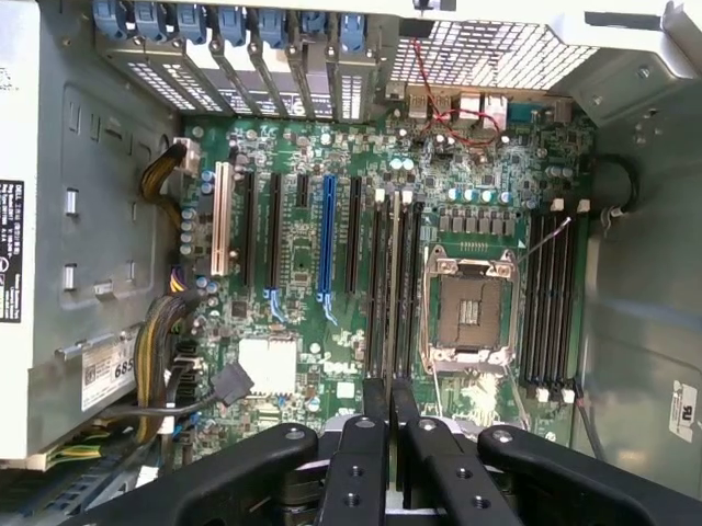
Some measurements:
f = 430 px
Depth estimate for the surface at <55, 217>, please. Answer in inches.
About 8.1in
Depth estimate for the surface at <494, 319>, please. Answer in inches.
About 13.5in
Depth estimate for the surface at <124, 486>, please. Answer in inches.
About 11.3in
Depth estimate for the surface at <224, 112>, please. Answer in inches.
About 12.7in
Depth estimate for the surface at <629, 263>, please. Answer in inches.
About 11.8in
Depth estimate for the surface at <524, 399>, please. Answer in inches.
About 13.5in
